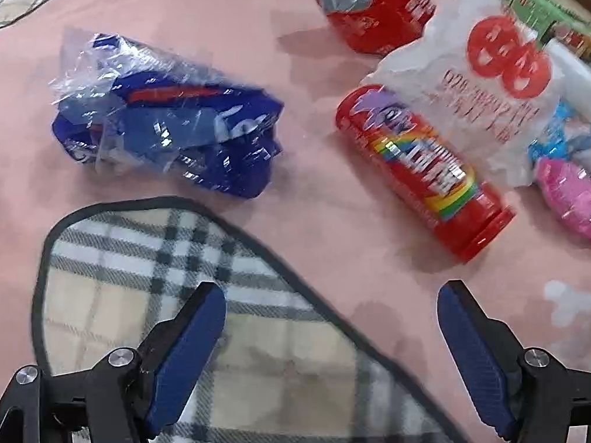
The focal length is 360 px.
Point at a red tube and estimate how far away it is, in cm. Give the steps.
Pixel: (422, 174)
Edges: (395, 192), (442, 145)
Size in pixels = sqrt((442 - 395)^2 + (192 - 145)^2) = 66 px
True size: about 2.8 cm
Distance = focal length * true size / size in pixels = 360 * 2.8 / 66 = 15.3 cm
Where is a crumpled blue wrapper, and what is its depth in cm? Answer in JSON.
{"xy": [164, 123], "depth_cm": 11.6}
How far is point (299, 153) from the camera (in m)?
0.164
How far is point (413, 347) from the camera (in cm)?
12.2
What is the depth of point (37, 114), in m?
0.148
